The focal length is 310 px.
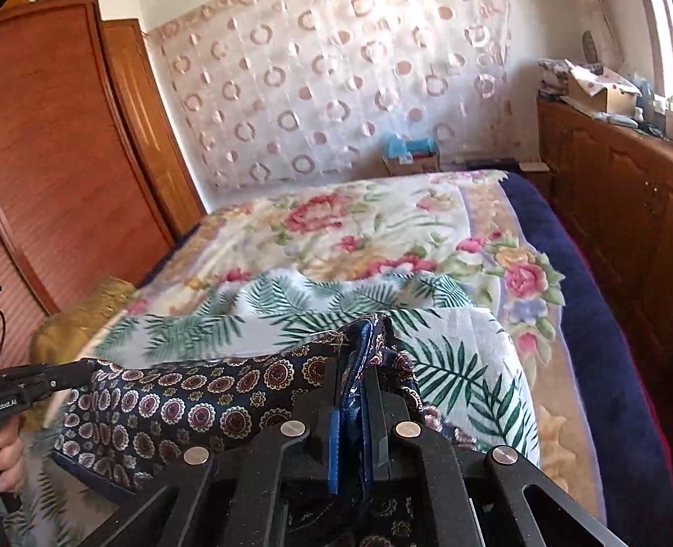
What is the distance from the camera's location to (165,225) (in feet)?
4.10

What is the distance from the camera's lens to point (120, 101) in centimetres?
95.7

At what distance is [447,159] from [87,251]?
1.82 meters

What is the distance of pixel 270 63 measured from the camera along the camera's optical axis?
59.71 inches

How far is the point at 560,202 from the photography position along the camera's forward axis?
141.9 centimetres

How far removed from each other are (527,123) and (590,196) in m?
0.64

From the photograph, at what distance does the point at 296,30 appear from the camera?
4.546ft

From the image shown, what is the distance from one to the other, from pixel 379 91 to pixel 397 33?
0.37 meters

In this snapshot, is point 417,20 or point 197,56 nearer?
point 417,20

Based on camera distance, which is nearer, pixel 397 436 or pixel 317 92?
pixel 397 436

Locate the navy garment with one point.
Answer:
(191,399)

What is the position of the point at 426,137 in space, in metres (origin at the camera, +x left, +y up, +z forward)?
(-0.505, 0.789, 1.656)

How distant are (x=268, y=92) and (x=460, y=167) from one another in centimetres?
121.1

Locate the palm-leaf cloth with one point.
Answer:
[460,348]

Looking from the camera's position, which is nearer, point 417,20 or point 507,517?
point 507,517

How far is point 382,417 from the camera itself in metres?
0.08

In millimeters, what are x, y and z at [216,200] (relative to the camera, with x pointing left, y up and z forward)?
(861, 530, 2130)

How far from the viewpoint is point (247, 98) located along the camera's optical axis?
1.66 metres

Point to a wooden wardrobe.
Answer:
(48, 155)

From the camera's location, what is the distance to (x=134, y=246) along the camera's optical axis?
1064 millimetres
